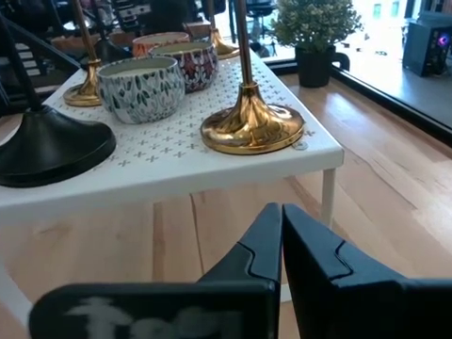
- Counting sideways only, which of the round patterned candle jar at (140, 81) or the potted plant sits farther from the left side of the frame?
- the potted plant
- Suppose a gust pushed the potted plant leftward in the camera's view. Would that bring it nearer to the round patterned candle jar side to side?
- yes
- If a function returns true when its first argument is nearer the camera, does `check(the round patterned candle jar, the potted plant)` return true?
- yes
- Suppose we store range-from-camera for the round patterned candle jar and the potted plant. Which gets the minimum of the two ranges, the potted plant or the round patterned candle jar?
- the round patterned candle jar
